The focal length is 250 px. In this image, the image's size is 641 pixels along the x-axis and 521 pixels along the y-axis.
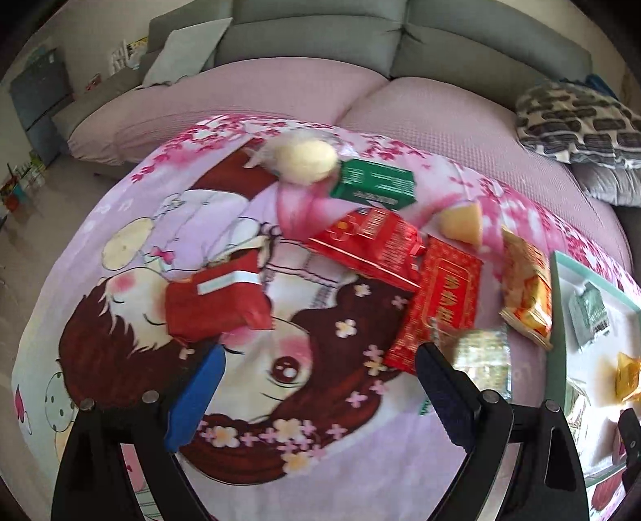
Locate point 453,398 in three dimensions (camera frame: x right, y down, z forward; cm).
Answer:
(4.7, 4.8, 6.9)

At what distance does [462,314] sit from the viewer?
0.528 ft

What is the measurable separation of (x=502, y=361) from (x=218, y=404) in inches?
7.55

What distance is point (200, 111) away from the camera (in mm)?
448

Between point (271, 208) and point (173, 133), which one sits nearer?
point (271, 208)

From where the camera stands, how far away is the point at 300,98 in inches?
17.47

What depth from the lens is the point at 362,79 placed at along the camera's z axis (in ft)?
1.911

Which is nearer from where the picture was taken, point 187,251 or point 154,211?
point 187,251

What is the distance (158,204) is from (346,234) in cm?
20.1

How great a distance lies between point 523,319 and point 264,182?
0.845ft

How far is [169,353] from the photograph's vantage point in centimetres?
15.3

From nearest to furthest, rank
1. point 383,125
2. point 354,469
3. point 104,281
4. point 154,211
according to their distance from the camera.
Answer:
point 354,469
point 104,281
point 154,211
point 383,125

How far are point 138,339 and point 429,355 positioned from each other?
20.1 cm

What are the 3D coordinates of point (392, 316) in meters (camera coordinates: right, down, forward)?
(0.051, 0.039, 0.170)

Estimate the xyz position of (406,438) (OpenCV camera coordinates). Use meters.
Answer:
(0.055, 0.111, 0.122)

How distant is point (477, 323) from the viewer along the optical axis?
0.164 metres

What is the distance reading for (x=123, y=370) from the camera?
13.7cm

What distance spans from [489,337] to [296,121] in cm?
36.2

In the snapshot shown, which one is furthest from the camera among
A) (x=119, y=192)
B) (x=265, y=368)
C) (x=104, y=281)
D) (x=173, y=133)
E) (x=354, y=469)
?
(x=173, y=133)

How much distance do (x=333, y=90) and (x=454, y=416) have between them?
24.28 inches

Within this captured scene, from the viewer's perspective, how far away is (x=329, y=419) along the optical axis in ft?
0.433

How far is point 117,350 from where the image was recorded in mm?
144

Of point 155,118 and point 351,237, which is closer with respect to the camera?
point 351,237
